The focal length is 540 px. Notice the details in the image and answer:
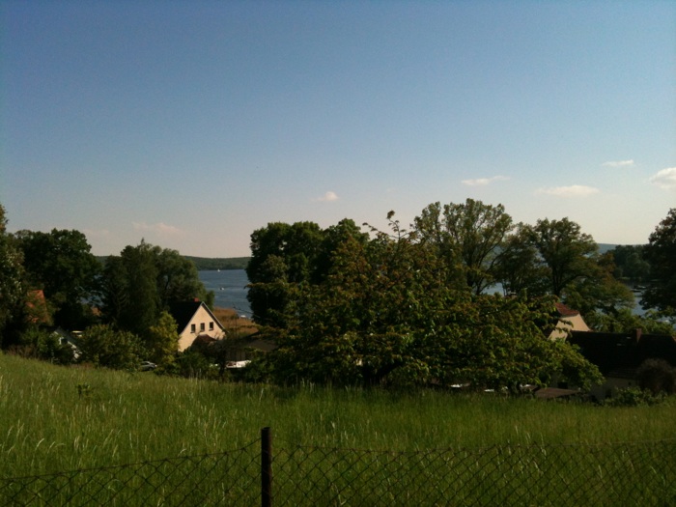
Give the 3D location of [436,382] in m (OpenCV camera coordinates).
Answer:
(2.38, 3.11, 12.98)

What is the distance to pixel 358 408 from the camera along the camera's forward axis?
785 centimetres

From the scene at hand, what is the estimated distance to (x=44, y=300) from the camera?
41250mm

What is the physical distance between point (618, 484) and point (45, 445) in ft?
19.2

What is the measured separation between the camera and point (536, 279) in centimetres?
4525

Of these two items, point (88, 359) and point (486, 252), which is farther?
point (486, 252)

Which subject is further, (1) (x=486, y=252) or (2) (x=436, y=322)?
(1) (x=486, y=252)

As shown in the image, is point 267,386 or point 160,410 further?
point 267,386

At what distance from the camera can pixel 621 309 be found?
142 feet

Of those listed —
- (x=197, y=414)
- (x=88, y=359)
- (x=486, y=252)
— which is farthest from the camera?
(x=486, y=252)

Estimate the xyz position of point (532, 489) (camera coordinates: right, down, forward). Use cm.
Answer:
(186, 226, 517)

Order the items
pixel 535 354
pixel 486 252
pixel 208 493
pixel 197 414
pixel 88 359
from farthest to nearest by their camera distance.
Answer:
pixel 486 252
pixel 88 359
pixel 535 354
pixel 197 414
pixel 208 493

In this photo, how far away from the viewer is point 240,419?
707 cm

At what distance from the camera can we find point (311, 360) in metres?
11.3

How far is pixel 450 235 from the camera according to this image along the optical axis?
4297cm

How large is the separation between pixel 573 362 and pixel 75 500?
435 inches

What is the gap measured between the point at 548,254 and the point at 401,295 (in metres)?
38.6

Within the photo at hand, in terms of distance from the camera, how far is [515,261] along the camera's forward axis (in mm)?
44656

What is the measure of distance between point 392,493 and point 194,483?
178 cm

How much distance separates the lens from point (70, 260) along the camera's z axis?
5053cm

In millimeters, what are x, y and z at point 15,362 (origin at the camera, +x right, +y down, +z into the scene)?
(-8814, 2987, 14789)

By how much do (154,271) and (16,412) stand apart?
4554 cm

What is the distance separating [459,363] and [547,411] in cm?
256
